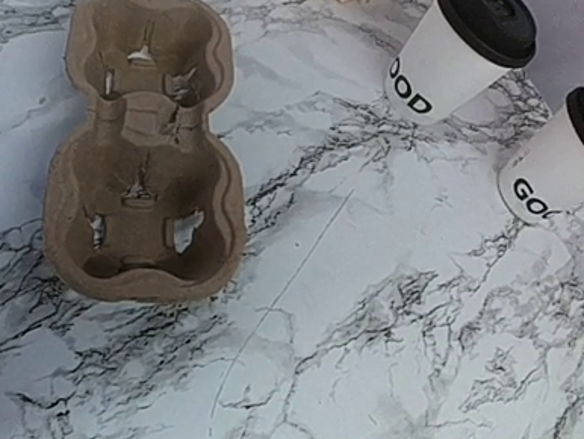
Along the camera's viewing axis, the spot at pixel (548,397) is 36.0cm out.
The actual distance between the spot at pixel (548,397) and the spot at pixel (173,407) is close to 29.3cm.
The scene depth at the spot at pixel (44,305) is 25.1cm.
